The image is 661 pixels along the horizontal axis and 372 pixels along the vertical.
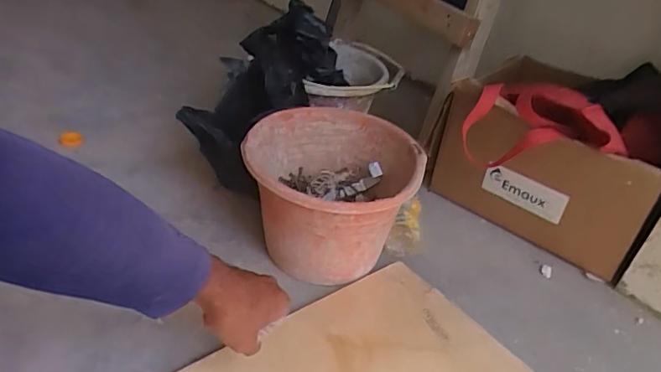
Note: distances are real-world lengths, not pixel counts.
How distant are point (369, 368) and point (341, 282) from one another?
159 mm

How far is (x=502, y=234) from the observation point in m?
0.95

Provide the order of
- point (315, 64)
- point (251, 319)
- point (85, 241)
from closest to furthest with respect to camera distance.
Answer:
point (85, 241) < point (251, 319) < point (315, 64)

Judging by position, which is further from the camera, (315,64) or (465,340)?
(315,64)

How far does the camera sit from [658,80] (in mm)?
920

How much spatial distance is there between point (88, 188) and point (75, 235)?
0.108 ft

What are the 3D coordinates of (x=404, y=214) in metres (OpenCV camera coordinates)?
(0.126, 0.048, 0.865)

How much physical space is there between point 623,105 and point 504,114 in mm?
262

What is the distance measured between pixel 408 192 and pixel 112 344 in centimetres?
44.2

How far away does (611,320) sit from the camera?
807mm

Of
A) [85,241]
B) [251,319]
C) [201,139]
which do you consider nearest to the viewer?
[85,241]

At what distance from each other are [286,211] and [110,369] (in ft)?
0.94

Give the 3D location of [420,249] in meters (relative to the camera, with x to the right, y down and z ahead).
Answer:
(0.153, 0.108, 0.867)

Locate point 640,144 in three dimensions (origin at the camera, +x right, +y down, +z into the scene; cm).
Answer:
(58.8, -7.9, 96.9)

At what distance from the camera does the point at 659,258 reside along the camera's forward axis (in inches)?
31.06

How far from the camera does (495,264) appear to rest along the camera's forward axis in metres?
0.88

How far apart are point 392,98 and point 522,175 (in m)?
0.62

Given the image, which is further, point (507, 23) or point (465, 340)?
point (507, 23)

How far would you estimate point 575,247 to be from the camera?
0.89 m

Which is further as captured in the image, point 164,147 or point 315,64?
point 164,147

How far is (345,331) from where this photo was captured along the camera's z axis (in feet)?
2.28

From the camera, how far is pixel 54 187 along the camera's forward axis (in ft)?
1.08

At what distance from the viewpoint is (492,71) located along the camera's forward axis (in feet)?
3.58
